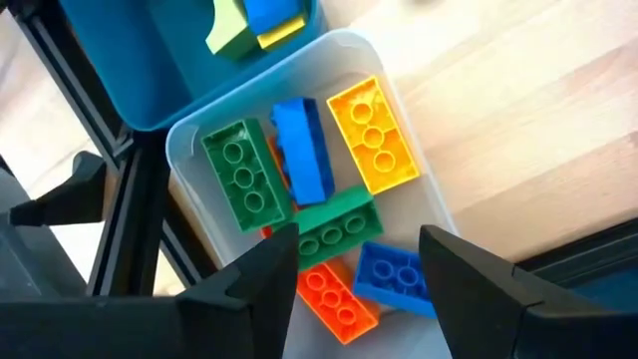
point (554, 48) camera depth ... 0.182 metres
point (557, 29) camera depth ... 0.180 metres
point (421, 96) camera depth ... 0.205 metres
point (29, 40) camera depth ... 0.236 metres
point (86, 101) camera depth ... 0.246 metres
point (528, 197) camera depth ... 0.203 metres
